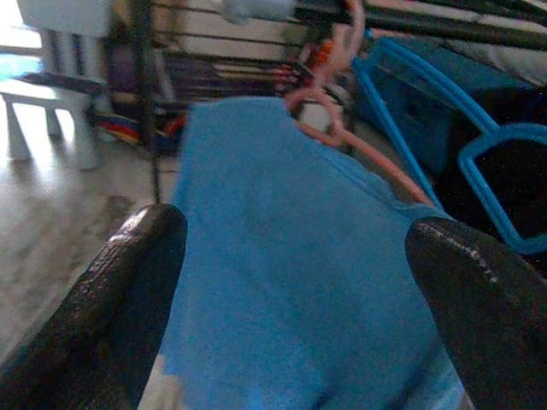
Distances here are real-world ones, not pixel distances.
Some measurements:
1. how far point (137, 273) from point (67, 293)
1.2 cm
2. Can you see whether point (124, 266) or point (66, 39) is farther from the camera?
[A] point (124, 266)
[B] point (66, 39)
B
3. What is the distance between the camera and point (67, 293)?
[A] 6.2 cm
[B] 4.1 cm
A
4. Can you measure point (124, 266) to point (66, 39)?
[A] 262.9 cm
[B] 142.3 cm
B
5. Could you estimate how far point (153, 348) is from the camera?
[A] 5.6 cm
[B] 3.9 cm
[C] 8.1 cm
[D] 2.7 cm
C
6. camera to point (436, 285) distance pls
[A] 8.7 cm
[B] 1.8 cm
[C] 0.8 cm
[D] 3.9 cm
A
